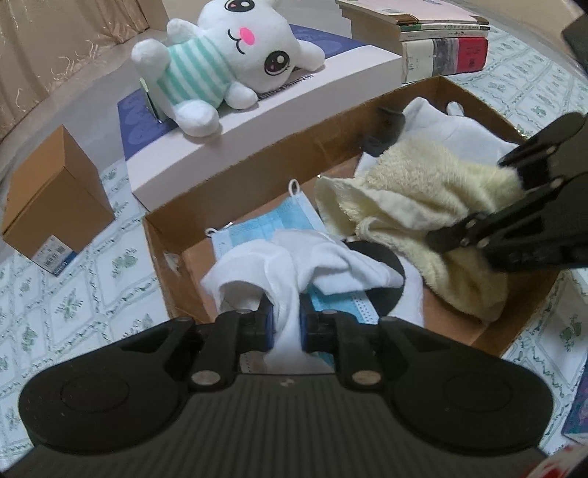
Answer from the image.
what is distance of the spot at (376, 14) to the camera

Approximately 28.9 cm.

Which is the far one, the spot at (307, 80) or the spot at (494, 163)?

The spot at (307, 80) is farther.

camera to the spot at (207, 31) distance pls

Depth: 19.8 cm.

